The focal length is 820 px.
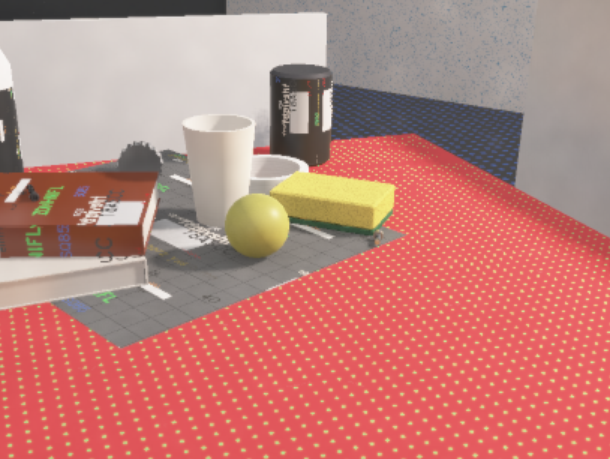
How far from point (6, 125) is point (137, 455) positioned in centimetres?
46.9

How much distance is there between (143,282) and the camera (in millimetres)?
678

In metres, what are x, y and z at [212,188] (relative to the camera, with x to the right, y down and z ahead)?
(-0.088, -0.039, 0.782)

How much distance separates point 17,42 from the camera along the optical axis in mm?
1244

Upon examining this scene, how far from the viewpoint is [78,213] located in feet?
2.251

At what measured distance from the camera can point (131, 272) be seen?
2.198ft

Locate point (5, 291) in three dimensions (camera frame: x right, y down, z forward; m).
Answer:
(-0.228, 0.048, 0.631)

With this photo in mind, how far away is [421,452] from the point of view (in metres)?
0.474

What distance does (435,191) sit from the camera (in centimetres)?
91.3

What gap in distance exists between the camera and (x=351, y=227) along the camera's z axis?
0.790 m

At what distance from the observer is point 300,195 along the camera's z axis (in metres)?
0.799

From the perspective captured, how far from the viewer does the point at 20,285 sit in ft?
2.083

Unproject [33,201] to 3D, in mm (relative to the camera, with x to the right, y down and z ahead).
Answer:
(-231, -23, 710)

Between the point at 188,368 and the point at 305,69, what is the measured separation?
507 millimetres
